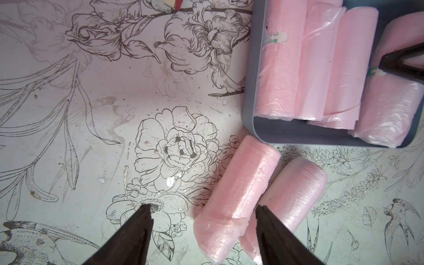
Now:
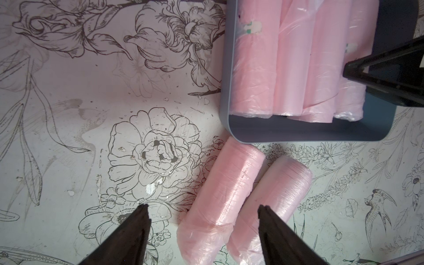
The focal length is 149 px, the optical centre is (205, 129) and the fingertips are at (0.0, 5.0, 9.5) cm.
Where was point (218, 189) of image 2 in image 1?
[234, 184]
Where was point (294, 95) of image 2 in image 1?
[316, 101]
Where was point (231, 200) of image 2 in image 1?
[247, 195]
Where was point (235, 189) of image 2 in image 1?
[252, 184]
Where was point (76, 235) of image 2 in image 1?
[103, 220]
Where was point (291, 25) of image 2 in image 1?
[313, 35]
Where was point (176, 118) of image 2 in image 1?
[196, 117]
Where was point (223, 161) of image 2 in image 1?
[240, 158]
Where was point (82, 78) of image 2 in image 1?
[118, 78]
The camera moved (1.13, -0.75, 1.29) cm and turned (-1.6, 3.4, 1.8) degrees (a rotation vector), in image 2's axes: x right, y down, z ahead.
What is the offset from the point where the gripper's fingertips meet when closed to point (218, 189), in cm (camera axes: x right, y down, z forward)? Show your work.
Same point in image 1: (234, 184)
Lens distortion: small
With the camera's turn undone = (234, 184) rotated by (1.6, -3.4, -1.8) degrees = (226, 178)
Disparity in y = 178 - 189 = -11 px
Pixels from centre = 178 - 129 = 49 px
Depth = (focal length * move down - pixels from centre * move ahead) / disparity = (149 * (-0.75) - 49 * 1.29) / (-11) = (-111.75 - 63.21) / (-11) = -174.96 / (-11) = 15.9 cm
Right of the camera ~ 1.4 cm
Down from the camera ~ 6.0 cm
Offset = (right, down, depth) - fingertips = (1.4, 6.0, 15.9) - (0.0, 5.0, 9.5) = (1.4, 1.0, 6.4) cm
Would the fingertips close on that exact spot? no
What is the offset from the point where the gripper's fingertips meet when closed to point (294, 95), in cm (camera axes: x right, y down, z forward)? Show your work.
Same point in image 1: (316, 101)
Lens distortion: small
With the camera's turn undone = (316, 101) rotated by (1.6, -3.4, -1.8) degrees = (302, 95)
Disparity in x = 302 - 294 = 8 px, too small to triangulate
Depth by eye ~ 15.9 cm
Right of the camera ~ 9.6 cm
Down from the camera ~ -3.4 cm
Offset = (right, down, depth) - fingertips = (9.6, -3.4, 15.9) - (0.0, 5.0, 9.5) = (9.6, -8.4, 6.4) cm
Would the fingertips close on that exact spot? no
